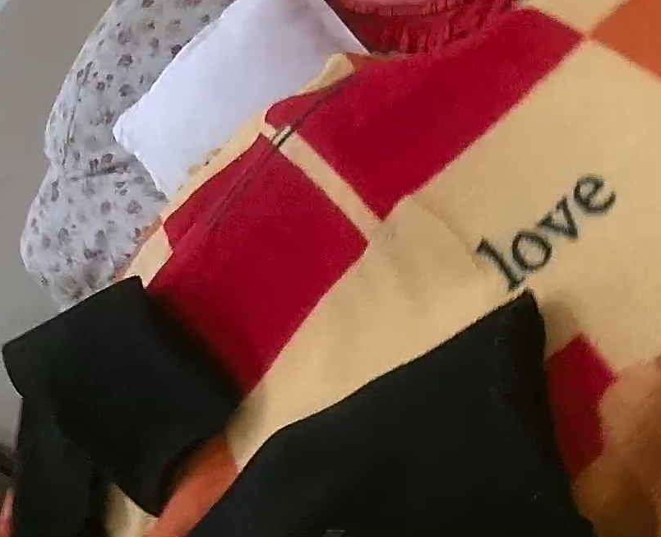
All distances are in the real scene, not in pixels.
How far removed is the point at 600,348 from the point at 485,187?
8.8 cm

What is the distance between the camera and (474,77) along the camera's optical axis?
21.7cm

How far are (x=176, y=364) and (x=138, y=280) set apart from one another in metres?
0.061

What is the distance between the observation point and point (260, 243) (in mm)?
254

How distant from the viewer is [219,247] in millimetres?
269

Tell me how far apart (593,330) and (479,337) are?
0.123 feet

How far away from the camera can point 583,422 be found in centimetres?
12.8

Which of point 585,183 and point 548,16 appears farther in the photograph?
point 548,16

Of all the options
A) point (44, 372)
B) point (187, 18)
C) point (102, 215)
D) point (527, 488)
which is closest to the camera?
point (527, 488)

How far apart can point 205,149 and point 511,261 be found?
64.9 centimetres

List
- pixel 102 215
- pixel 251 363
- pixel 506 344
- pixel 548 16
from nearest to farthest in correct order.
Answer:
1. pixel 506 344
2. pixel 548 16
3. pixel 251 363
4. pixel 102 215

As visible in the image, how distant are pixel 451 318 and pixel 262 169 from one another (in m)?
0.135

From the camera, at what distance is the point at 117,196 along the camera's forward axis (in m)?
0.909

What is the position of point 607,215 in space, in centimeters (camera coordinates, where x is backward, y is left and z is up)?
(-16.0, -9.4, 2.3)

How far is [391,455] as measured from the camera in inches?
5.95

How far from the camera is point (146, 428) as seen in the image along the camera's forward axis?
0.268 meters

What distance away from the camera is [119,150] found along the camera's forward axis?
0.899 metres

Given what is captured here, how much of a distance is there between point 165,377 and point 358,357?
117 mm

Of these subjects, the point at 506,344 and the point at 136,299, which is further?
the point at 136,299

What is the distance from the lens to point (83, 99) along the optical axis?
87.5cm

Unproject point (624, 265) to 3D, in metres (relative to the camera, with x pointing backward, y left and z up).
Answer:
(-0.146, -0.094, 0.005)

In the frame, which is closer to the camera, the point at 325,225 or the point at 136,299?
the point at 325,225

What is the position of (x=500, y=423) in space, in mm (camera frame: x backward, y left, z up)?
(-129, -47, -42)
